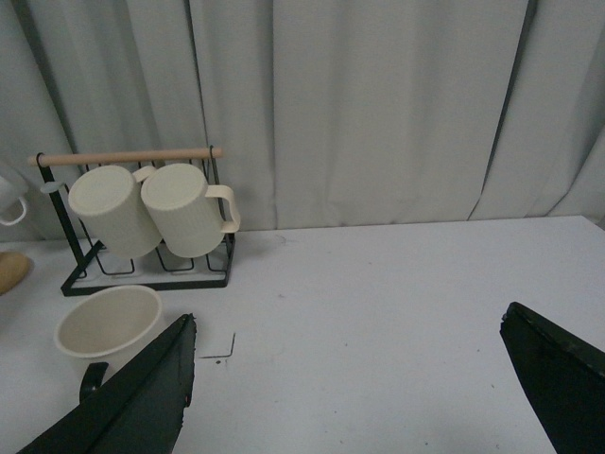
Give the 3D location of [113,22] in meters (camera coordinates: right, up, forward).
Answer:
(-0.232, 0.256, 0.456)

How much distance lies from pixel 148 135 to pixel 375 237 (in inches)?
14.87

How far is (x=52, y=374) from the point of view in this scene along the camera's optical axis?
1.309ft

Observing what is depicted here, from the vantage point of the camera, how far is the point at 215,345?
428mm

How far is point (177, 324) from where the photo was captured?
9.3cm

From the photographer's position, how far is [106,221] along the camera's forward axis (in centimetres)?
42.3

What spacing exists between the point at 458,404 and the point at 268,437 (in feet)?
0.595

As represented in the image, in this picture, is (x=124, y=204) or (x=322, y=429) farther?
(x=124, y=204)

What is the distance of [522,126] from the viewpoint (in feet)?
1.758

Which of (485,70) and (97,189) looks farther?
(485,70)

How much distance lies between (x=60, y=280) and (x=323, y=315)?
385mm

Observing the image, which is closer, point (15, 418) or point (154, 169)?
point (15, 418)

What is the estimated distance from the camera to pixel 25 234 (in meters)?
0.628

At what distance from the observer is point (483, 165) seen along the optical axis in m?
0.574

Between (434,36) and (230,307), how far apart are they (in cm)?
42.7

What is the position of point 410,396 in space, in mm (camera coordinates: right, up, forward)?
(105, -162, 366)

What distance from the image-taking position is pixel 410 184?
1.944 ft

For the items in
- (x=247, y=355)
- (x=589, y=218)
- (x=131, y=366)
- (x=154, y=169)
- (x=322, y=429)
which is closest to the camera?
(x=131, y=366)

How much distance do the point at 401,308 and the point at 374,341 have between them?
2.69 inches

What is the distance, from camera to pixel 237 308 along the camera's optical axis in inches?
18.91

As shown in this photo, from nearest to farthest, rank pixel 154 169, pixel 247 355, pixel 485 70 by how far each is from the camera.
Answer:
pixel 247 355 → pixel 154 169 → pixel 485 70

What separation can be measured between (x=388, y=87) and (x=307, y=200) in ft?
0.671

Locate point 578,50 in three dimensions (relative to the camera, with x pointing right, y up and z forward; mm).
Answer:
(350, 230, 475)
